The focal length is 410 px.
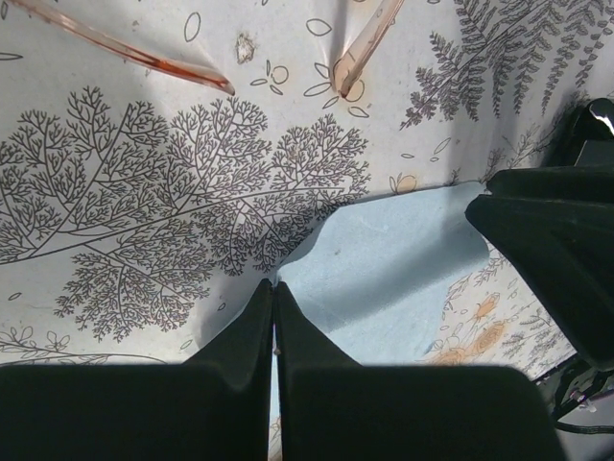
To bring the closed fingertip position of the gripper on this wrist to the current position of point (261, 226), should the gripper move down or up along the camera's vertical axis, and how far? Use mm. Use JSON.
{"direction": "up", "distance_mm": 22}

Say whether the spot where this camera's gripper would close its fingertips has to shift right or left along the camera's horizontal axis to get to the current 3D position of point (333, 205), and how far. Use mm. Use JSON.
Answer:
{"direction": "right", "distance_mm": 22}

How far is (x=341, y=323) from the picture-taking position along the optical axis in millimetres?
195

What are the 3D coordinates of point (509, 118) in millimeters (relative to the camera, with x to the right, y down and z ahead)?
(89, -49, 188)

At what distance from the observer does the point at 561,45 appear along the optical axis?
0.180m

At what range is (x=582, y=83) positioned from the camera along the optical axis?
20.0 cm

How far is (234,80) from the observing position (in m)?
0.120

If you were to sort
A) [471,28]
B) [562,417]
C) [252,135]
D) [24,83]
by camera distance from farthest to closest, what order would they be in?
[562,417] → [471,28] → [252,135] → [24,83]

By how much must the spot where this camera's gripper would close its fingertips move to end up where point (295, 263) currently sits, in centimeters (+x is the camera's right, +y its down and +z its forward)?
(0.7, -0.7, 1.6)

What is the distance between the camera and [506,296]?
10.74 inches

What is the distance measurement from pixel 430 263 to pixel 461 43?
99mm

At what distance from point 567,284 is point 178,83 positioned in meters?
0.165

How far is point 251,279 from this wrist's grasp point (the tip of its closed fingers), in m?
0.017

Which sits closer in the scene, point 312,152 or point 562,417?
point 312,152

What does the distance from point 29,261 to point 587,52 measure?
23.7 centimetres

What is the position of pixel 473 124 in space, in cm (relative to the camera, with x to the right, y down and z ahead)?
(7.0, -4.5, 17.8)

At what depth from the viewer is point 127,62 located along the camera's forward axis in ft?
0.342

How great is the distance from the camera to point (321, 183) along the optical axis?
155 millimetres

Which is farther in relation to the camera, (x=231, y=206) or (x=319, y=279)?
(x=319, y=279)

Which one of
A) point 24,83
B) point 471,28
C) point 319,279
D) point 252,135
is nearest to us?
point 24,83

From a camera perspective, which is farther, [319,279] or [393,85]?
[319,279]

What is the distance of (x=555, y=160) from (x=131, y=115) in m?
0.198

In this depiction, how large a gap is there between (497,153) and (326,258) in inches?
3.75

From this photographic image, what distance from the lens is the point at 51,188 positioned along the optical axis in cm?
11.0

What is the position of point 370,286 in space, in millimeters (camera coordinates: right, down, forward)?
(30, 26, 196)

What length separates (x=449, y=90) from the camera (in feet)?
0.533

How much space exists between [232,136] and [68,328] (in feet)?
0.279
